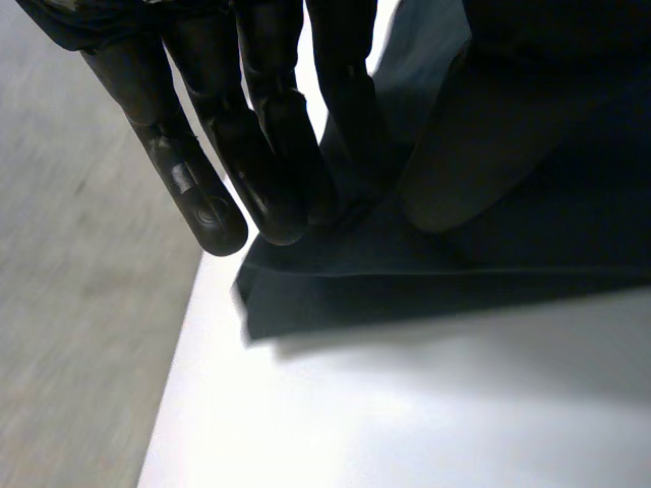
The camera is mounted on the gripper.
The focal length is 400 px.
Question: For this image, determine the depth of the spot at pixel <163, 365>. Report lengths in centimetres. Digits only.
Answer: 49.6

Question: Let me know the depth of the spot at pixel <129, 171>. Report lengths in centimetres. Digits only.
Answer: 52.9

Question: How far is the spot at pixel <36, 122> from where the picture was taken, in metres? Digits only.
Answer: 0.478

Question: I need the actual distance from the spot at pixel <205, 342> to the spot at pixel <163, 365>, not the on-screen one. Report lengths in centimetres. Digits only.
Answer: 12.1

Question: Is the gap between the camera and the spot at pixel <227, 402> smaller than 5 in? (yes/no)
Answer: no

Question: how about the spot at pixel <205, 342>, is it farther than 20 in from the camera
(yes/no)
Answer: no

